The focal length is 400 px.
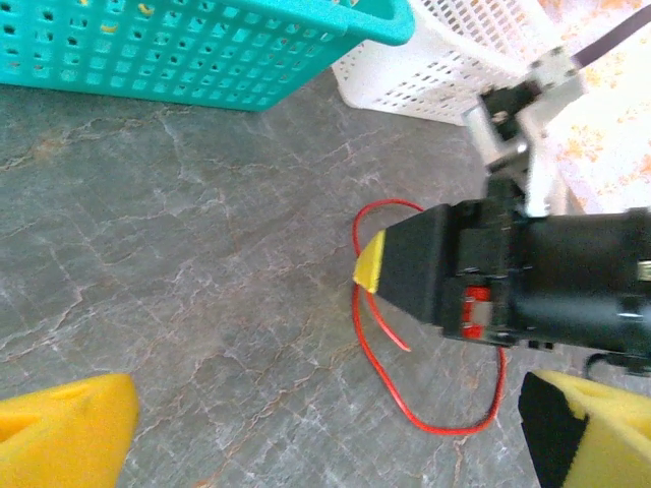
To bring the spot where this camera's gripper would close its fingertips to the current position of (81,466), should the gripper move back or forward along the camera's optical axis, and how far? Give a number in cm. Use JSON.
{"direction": "back", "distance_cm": 1.8}

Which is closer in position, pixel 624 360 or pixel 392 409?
pixel 624 360

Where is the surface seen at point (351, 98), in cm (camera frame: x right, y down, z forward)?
(2.5, -11.9, 32.2)

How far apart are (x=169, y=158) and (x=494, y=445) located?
0.890 feet

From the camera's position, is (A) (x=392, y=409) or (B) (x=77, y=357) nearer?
(B) (x=77, y=357)

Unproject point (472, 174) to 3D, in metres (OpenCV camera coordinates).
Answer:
(0.154, -0.071, 0.403)

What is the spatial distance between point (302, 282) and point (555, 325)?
12.9 centimetres

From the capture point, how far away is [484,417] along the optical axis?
26.8 cm

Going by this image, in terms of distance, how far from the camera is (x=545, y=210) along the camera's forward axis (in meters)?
0.174

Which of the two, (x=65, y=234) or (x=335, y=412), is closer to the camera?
(x=65, y=234)

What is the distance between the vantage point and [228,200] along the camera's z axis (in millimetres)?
230

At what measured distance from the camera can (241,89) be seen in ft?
0.762

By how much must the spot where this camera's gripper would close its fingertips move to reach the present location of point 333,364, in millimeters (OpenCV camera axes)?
(6, 32, 128)

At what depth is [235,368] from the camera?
19.2 centimetres

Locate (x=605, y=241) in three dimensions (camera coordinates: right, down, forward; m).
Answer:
(0.108, -0.001, 0.150)

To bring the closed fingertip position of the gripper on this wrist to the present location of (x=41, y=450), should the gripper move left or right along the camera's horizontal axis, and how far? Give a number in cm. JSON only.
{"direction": "left", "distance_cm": 4.8}

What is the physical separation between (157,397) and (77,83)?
0.154 metres

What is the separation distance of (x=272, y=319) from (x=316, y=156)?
0.129 metres

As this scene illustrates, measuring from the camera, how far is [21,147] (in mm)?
181

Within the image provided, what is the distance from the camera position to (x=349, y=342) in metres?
0.234

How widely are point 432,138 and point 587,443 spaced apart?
1.163 feet

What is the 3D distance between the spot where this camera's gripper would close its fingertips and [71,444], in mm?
51

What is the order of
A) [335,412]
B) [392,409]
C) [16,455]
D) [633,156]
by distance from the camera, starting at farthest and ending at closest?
[633,156]
[392,409]
[335,412]
[16,455]

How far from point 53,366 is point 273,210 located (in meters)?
0.136

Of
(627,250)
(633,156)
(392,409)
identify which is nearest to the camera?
(627,250)

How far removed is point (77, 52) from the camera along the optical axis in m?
0.171

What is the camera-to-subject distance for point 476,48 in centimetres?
25.0
